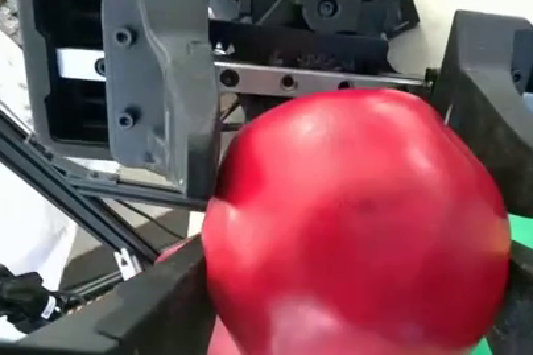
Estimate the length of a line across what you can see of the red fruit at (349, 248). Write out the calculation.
Physical span ≈ 6.1 cm
Edges: (207, 270), (509, 225)
Span in the image = √((509 - 207)² + (270 - 225)²) = 305 px
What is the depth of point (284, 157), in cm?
8.3
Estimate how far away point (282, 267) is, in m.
0.08
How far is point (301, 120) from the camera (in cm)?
8.6
